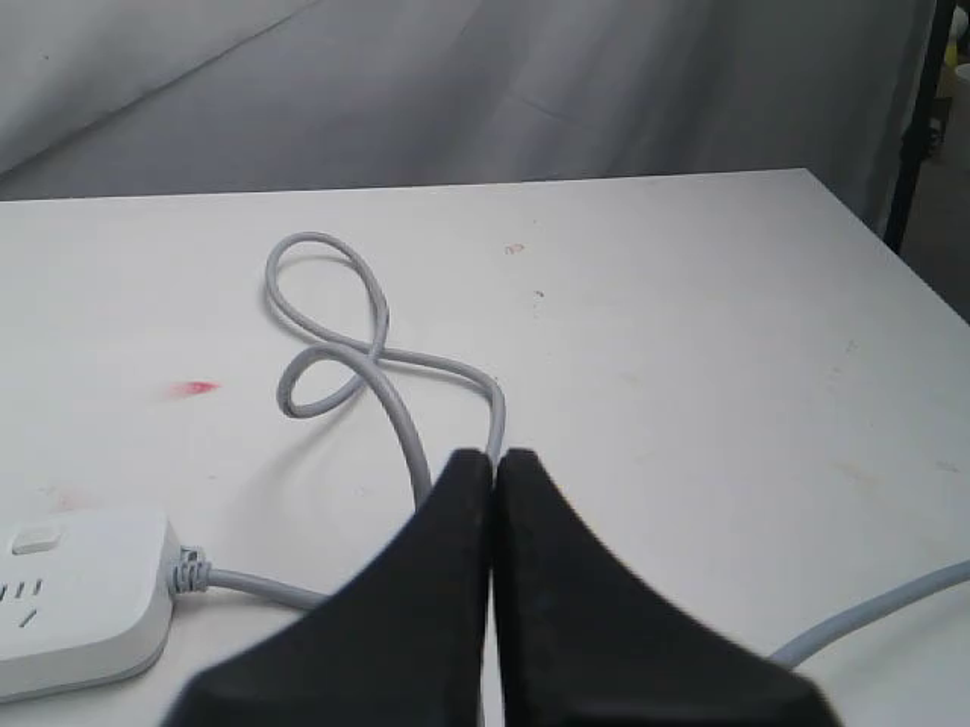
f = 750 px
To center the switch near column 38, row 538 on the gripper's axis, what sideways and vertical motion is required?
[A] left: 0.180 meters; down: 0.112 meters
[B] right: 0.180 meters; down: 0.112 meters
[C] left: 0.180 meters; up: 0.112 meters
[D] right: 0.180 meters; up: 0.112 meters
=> [A]
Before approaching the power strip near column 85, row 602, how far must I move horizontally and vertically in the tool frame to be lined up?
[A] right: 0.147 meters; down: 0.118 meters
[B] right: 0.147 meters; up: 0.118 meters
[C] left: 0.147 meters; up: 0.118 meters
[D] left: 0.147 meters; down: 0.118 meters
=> [D]
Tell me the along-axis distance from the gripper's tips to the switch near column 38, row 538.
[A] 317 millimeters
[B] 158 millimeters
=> [B]
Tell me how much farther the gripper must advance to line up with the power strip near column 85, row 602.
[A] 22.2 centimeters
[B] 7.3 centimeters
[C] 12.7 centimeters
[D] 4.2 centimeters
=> [C]
